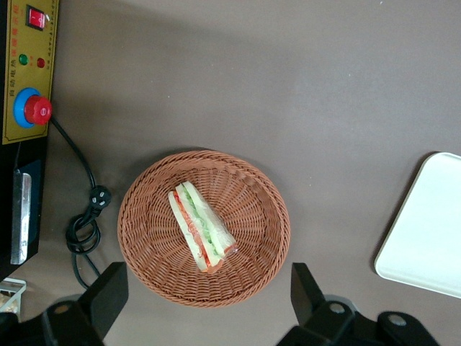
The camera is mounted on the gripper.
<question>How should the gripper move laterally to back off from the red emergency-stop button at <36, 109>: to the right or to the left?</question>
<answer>right</answer>
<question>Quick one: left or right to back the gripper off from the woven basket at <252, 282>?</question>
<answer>left</answer>
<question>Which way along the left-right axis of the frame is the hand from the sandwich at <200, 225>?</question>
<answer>right</answer>
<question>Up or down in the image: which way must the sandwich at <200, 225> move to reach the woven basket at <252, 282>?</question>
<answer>down</answer>
